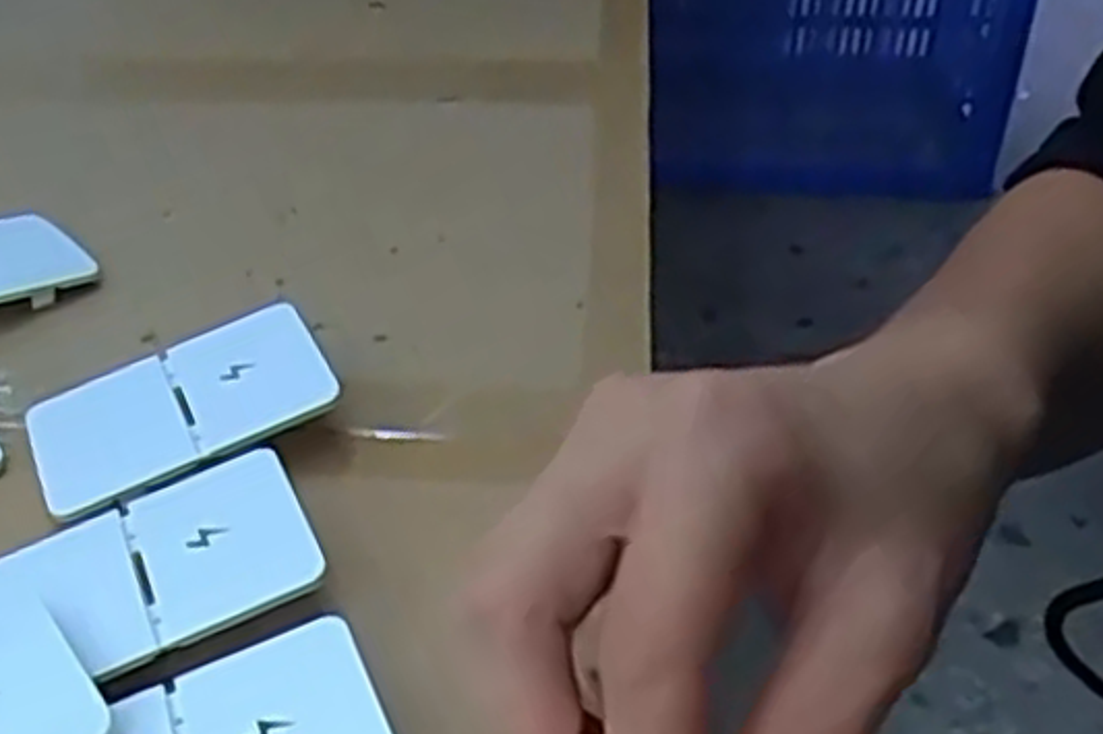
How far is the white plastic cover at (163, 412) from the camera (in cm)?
37.4
